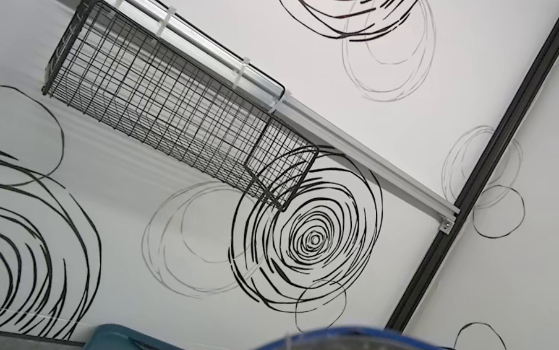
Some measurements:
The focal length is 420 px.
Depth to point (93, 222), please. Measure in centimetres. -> Approximately 62.9 centimetres.
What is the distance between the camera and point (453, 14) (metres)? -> Approximately 0.736 metres.
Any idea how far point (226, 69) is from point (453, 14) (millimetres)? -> Approximately 451 millimetres.
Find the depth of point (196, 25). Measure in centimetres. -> Approximately 58.3 centimetres.
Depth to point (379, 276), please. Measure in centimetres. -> Approximately 88.5 centimetres.
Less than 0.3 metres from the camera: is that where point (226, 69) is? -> Nope.
